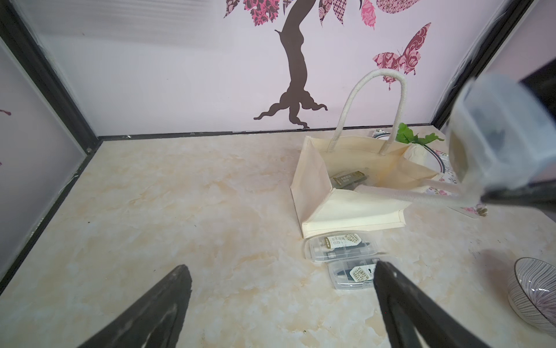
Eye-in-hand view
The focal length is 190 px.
> you're the gripper. is the canvas bag at (331, 209) less than 40 cm from your fingertips?
yes
